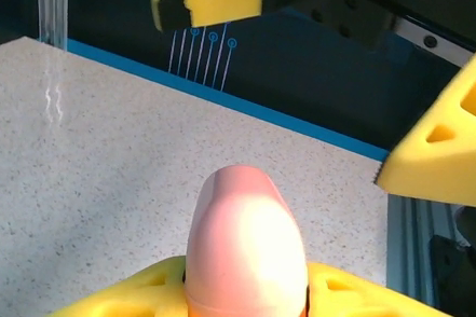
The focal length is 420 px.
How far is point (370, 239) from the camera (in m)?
0.515
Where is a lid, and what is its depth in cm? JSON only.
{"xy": [242, 209], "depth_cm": 7.1}
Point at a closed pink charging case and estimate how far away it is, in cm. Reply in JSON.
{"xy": [246, 263], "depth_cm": 6.5}
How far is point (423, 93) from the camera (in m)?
0.679
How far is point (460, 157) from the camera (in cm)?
9.9
